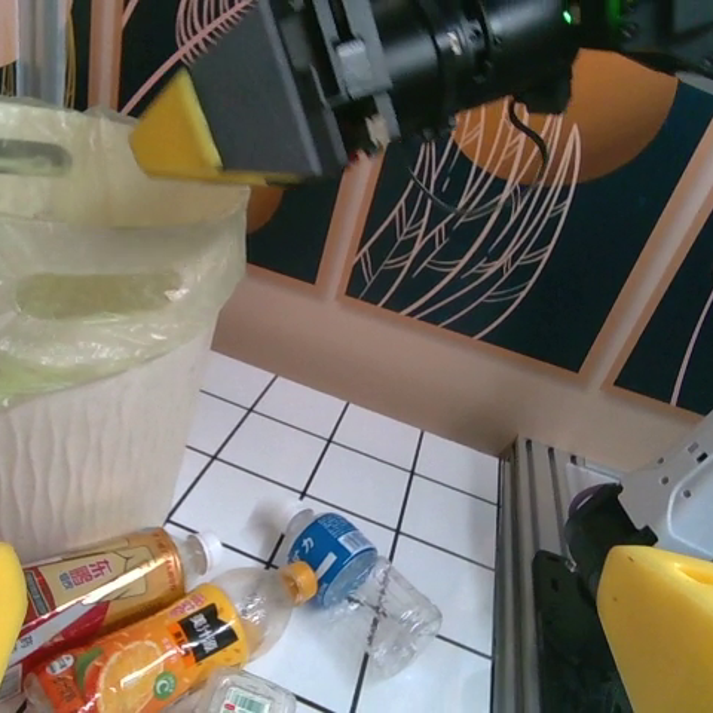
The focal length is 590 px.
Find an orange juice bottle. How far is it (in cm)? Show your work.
Position in the image: (135, 669)
Endpoints: (160, 612), (195, 685)
Span in the image = √((195 − 160)² + (685 − 612)²) = 81 px
True span ≈ 5.0 cm
Distance = focal length × true span / span in the image = 590 × 5.0 / 81 = 36.4 cm
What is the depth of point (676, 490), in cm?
39.5
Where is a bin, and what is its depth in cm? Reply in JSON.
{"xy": [30, 290], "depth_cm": 29.3}
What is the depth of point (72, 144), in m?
0.494
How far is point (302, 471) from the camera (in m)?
0.624
